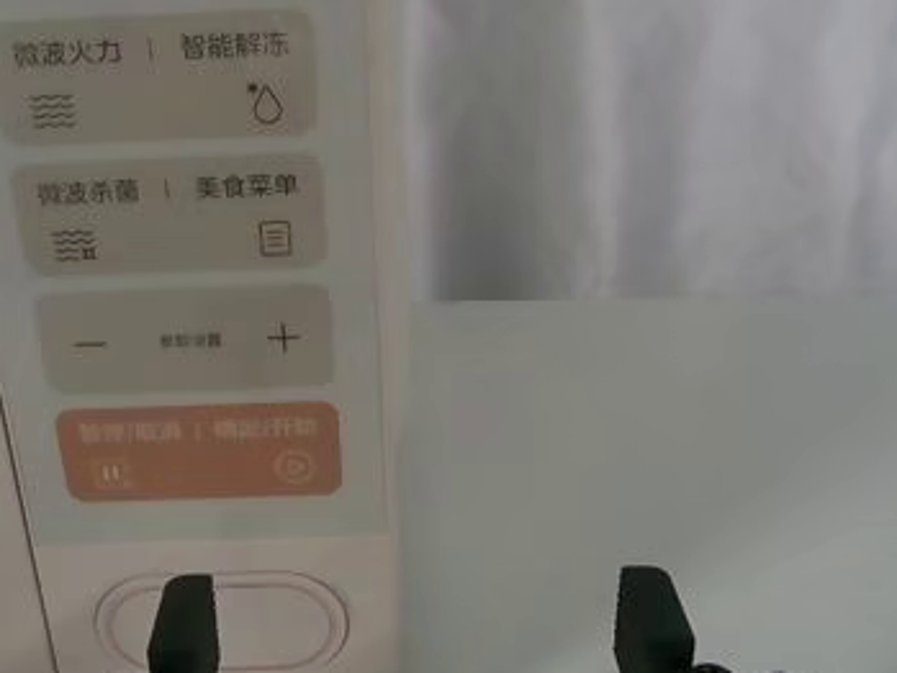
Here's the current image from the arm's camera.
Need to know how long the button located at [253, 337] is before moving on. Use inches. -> I'd guess 2.3 inches.
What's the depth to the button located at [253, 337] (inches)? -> I'd say 8.0 inches.
